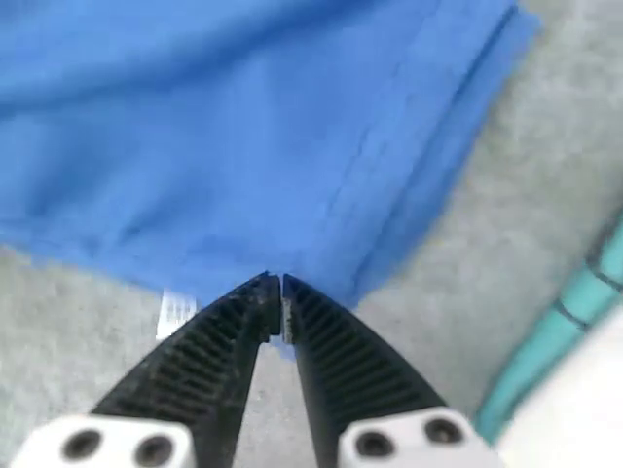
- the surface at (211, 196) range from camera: 17.2 centimeters
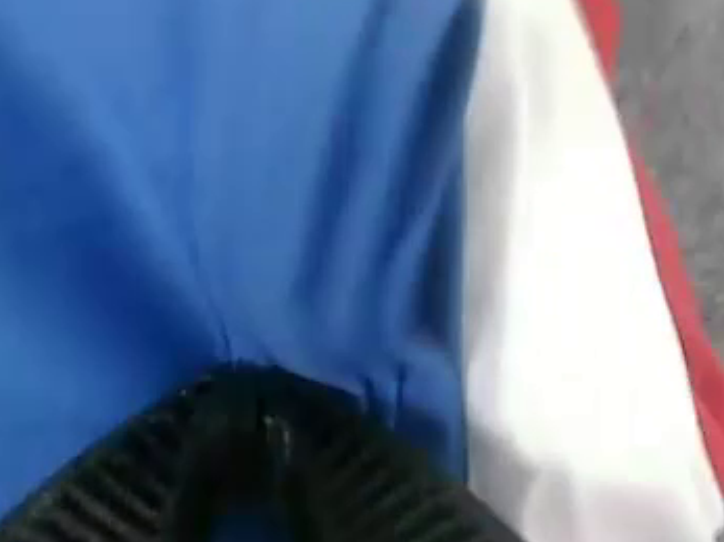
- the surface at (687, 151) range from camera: 17.2 centimeters
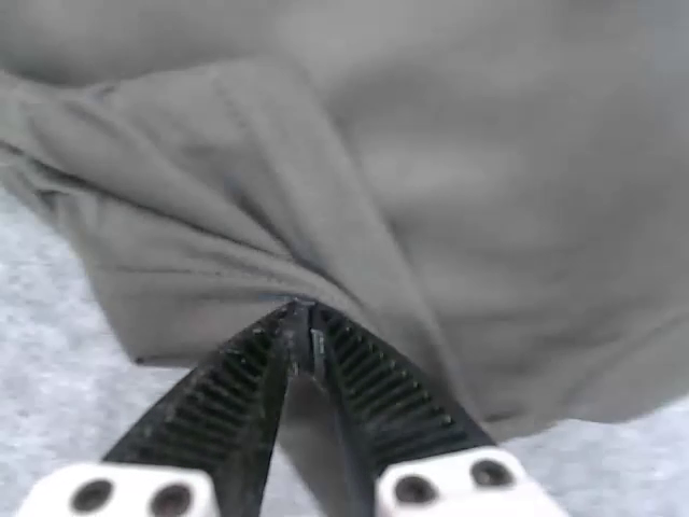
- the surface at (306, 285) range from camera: 12.8 centimeters
